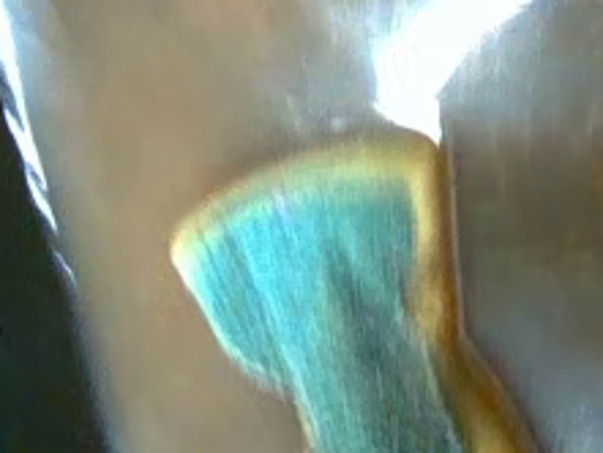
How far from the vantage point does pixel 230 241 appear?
0.553ft

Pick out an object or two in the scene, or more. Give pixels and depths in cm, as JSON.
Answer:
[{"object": "sponge", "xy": [361, 407], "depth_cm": 17.1}]

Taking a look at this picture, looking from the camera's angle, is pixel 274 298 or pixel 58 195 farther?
pixel 58 195

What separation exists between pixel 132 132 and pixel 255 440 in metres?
0.077

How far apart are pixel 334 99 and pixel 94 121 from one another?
5.4 cm

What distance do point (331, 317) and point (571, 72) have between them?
0.217 feet

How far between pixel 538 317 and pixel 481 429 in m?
0.027

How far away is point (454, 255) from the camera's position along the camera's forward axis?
0.603 feet

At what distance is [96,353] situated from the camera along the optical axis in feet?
0.710

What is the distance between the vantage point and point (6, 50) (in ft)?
0.664

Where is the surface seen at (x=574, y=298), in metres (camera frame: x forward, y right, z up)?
(0.179, 0.057, -0.015)

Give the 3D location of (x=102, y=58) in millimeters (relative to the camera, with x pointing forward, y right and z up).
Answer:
(197, -41, 35)

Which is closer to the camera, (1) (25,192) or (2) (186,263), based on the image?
(2) (186,263)

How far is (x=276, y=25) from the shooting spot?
0.603 feet

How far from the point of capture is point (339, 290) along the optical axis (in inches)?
6.45

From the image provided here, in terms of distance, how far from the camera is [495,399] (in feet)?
0.611

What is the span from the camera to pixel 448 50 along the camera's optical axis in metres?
0.174
